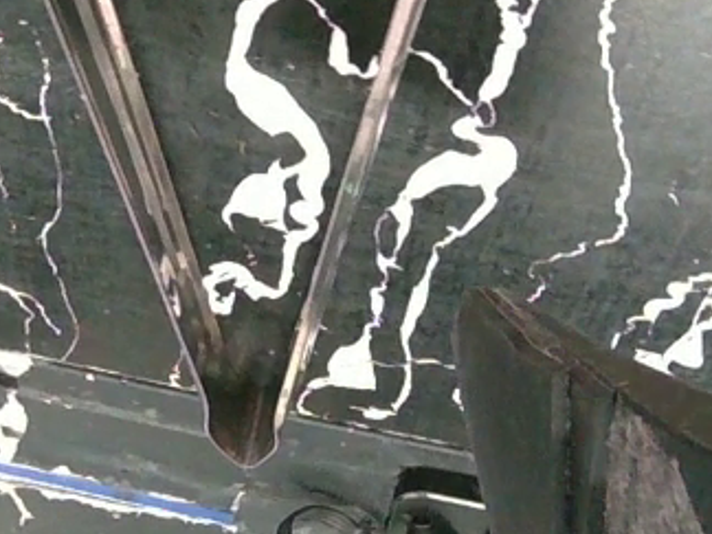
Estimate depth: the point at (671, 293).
About 0.212 m

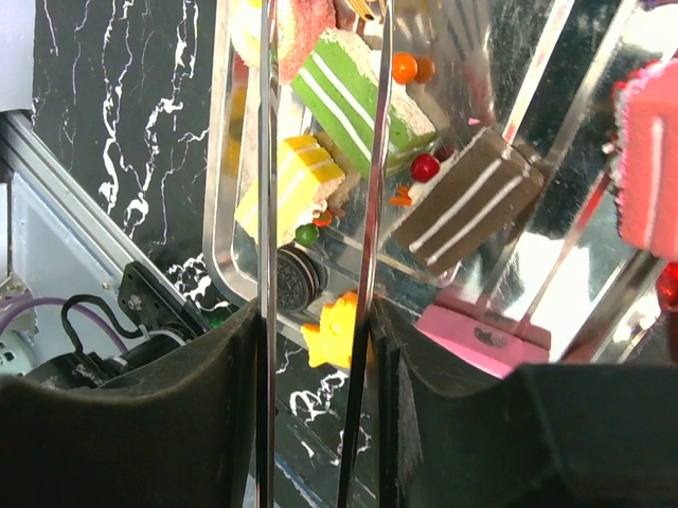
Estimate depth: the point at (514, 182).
About 0.167 m

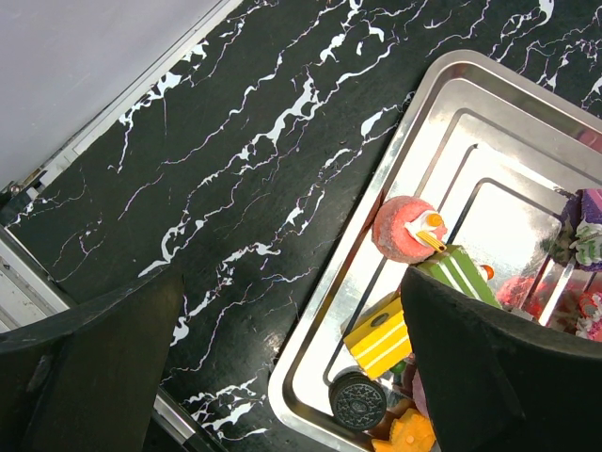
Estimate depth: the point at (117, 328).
About 0.096 m

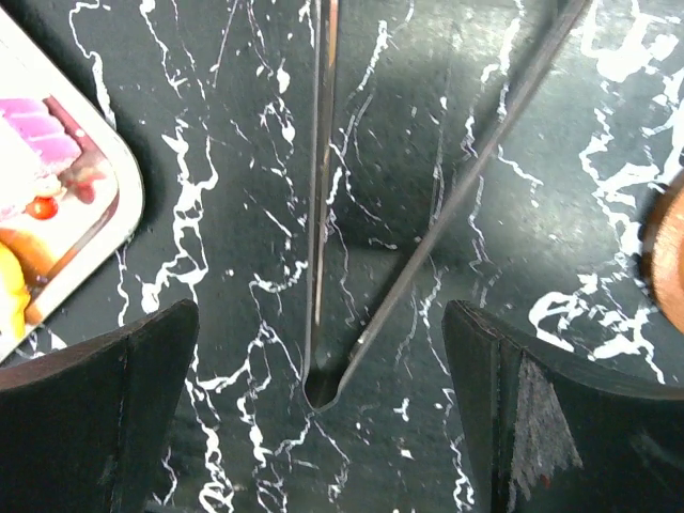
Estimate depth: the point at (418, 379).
About 0.231 m

